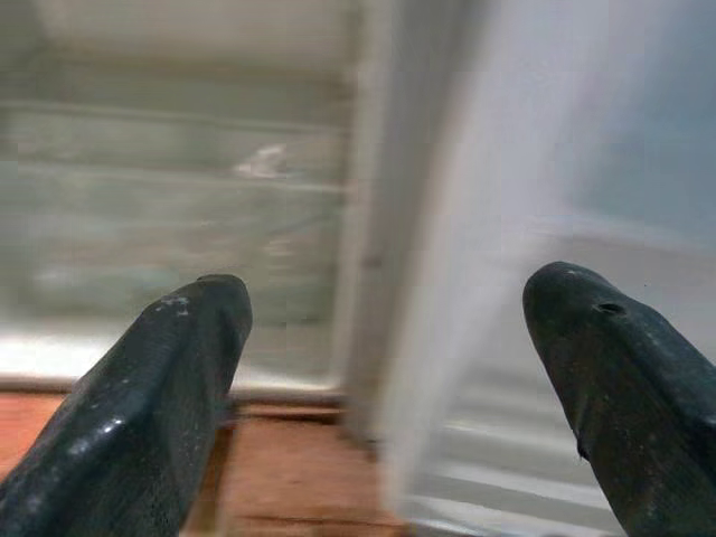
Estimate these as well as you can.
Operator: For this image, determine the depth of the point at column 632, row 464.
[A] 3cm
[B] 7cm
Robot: [B]
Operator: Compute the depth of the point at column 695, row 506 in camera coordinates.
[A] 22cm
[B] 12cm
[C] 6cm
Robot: [C]
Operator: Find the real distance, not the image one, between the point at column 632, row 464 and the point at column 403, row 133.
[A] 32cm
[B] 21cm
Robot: [B]
